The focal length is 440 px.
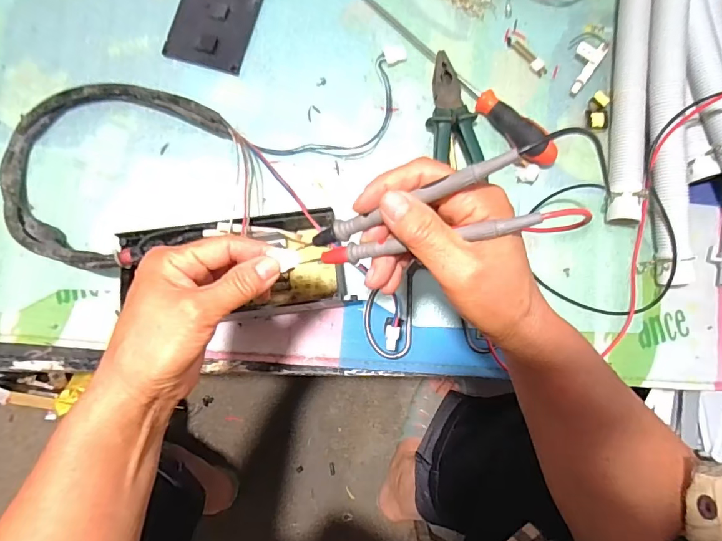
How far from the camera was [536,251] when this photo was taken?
0.453 metres

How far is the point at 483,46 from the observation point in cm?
48.0

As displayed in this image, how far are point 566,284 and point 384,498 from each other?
424 millimetres

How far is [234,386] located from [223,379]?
2.2 cm

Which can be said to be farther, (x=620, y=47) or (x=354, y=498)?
(x=354, y=498)

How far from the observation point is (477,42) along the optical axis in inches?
18.95

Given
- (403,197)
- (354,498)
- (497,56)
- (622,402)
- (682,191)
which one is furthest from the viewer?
(354,498)

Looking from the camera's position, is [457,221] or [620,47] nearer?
[457,221]

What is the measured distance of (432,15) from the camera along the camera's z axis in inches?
19.14

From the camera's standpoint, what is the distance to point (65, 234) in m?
0.483

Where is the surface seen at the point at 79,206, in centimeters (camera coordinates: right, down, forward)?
(-29.6, -6.8, 48.8)

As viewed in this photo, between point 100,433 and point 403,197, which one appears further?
point 100,433

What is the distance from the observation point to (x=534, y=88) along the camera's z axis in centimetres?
47.3

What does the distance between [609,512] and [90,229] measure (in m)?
0.526

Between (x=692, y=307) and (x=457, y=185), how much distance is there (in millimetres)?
386

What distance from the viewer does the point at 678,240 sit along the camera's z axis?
0.417 metres

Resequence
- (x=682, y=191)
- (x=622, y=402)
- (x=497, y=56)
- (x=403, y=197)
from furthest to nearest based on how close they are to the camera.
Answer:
(x=497, y=56) → (x=682, y=191) → (x=622, y=402) → (x=403, y=197)

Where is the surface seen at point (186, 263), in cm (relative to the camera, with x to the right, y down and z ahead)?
(-10.7, -0.4, 28.1)

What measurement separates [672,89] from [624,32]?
0.085 meters

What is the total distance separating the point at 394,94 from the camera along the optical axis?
18.80 inches

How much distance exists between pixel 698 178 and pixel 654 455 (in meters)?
0.329

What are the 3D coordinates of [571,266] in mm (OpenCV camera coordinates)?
(226, -4, 447)

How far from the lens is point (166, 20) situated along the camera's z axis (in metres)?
0.499
